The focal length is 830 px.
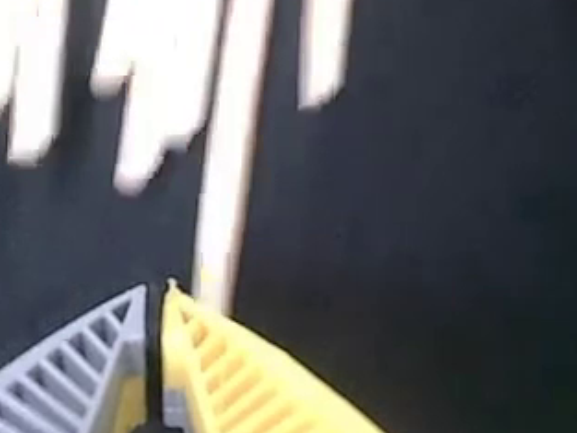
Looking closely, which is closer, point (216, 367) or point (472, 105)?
point (216, 367)

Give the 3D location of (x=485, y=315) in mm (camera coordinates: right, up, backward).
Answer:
(35, -18, -152)

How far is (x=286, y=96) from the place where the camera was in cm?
15.6

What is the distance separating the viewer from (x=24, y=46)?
151 mm

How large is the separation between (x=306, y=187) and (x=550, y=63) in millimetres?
51

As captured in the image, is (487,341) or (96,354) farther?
(487,341)

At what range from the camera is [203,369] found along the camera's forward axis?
115mm

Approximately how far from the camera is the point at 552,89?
0.159 m

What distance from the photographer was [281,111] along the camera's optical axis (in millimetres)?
156

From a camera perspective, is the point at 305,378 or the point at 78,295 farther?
the point at 78,295

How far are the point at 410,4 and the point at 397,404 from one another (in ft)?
0.243

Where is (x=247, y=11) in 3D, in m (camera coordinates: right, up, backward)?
(-0.008, 0.039, -0.156)

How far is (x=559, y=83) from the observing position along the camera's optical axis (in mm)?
159

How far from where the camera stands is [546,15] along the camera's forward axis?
0.527ft

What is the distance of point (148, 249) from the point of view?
151 mm

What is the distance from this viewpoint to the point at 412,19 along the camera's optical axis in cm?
15.9

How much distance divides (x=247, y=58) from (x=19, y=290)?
60 millimetres

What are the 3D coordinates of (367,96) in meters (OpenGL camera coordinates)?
(0.015, 0.022, -0.157)

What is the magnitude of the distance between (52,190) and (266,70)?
4.6cm

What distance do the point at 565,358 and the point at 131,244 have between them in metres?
0.080
